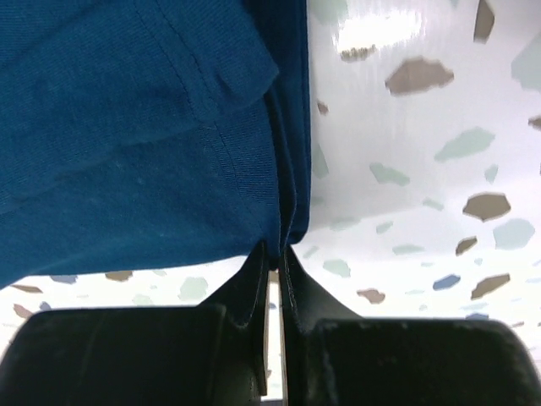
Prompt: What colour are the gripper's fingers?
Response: Black

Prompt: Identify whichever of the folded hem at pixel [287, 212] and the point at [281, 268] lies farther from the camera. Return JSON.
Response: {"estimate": "folded hem at pixel [287, 212]"}

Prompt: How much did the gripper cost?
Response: Can't tell from the photo

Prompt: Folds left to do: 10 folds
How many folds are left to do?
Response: There are 10 folds left to do.

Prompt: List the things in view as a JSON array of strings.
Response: ["cloth", "speckled surface", "gripper fingers"]

